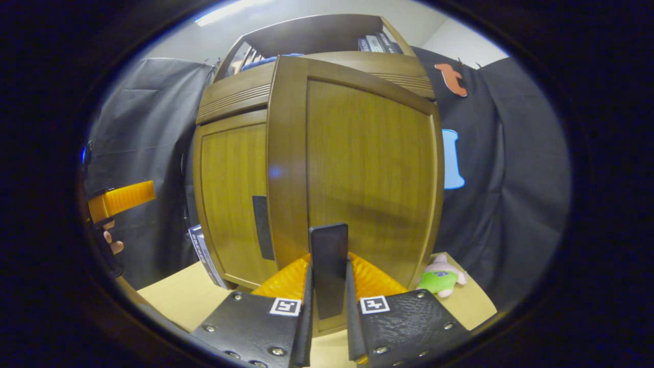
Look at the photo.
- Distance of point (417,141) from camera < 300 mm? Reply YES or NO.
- YES.
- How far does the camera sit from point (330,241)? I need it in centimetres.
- 12.3 cm.
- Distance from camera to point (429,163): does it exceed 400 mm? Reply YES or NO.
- NO.
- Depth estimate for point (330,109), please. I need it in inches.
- 6.3 in.
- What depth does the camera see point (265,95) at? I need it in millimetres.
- 255 mm.
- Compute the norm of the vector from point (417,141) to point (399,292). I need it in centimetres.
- 21.6 cm.
